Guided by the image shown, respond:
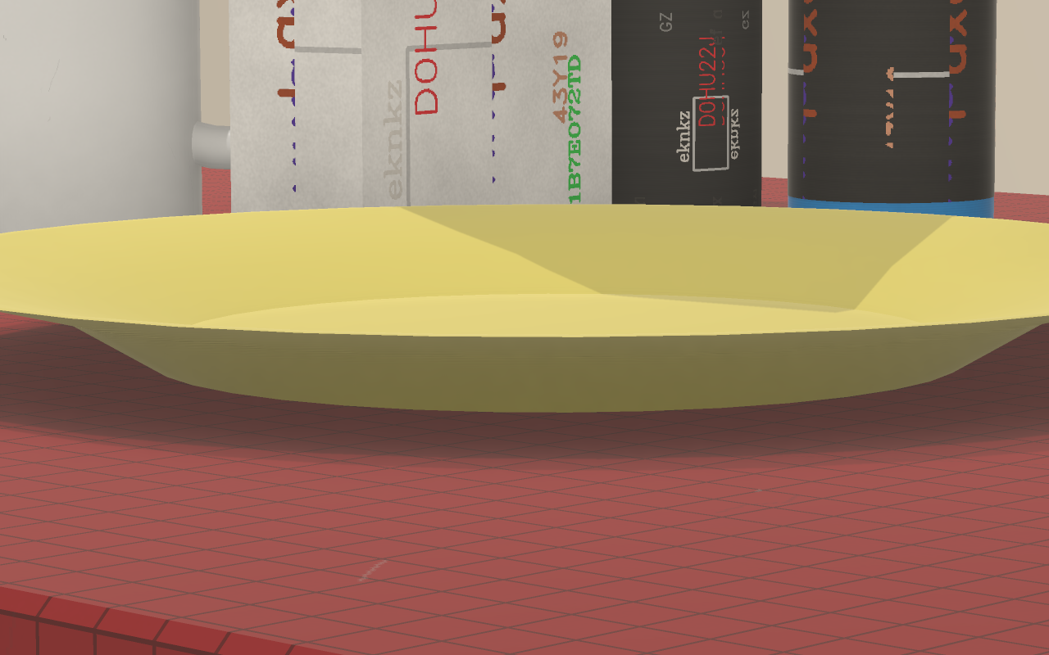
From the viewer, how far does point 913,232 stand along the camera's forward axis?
0.706 metres

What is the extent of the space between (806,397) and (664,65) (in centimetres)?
27.0

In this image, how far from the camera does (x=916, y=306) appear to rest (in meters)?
0.660

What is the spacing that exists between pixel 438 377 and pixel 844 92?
0.234 metres

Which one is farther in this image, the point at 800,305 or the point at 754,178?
the point at 754,178

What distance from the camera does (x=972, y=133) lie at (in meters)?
0.773

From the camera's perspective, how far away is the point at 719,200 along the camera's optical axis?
847 mm

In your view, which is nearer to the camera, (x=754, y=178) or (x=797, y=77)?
(x=797, y=77)

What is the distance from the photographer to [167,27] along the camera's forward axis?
823 millimetres

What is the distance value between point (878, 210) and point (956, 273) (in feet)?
0.320

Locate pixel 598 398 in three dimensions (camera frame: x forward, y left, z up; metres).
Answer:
(0.561, -0.011, -0.011)

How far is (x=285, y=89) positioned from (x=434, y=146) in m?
0.033

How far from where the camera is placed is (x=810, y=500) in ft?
1.582

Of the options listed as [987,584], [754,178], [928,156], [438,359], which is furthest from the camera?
[754,178]

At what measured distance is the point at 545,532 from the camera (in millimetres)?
458

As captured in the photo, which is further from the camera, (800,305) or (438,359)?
(800,305)

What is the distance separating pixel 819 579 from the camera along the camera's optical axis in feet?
1.398

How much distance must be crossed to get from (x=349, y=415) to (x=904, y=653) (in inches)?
7.56

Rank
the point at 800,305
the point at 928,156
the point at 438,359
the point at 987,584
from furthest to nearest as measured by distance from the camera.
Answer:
the point at 928,156
the point at 800,305
the point at 438,359
the point at 987,584

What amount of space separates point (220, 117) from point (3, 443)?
188.04 inches

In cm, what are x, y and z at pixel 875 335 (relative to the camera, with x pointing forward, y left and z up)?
(53.8, -5.1, -0.1)

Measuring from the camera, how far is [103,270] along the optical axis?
2.193 feet

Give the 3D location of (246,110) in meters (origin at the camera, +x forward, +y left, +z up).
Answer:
(0.772, 0.058, 0.045)
